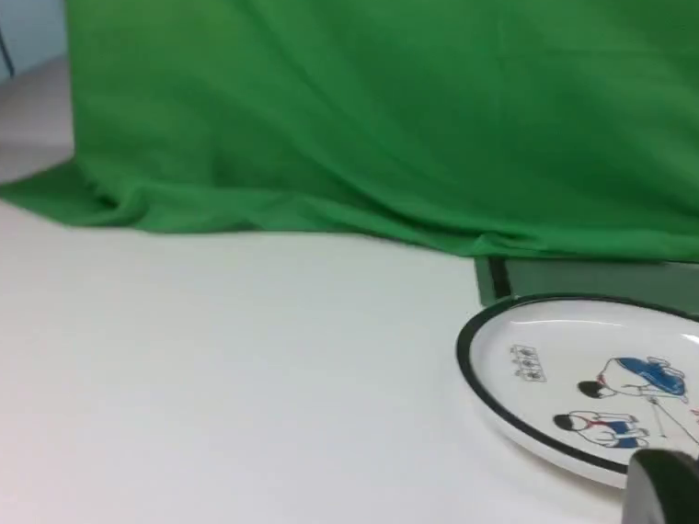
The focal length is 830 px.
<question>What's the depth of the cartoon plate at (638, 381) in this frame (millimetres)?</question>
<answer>476 millimetres.</answer>
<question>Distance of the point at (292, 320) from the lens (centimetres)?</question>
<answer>53.5 centimetres.</answer>
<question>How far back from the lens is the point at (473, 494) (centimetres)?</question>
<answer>38.7 centimetres.</answer>
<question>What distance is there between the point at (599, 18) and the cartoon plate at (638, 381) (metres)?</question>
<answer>0.279 metres.</answer>
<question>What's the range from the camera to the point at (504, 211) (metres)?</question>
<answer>0.661 metres.</answer>
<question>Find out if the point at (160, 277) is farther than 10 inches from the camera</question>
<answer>Yes.</answer>
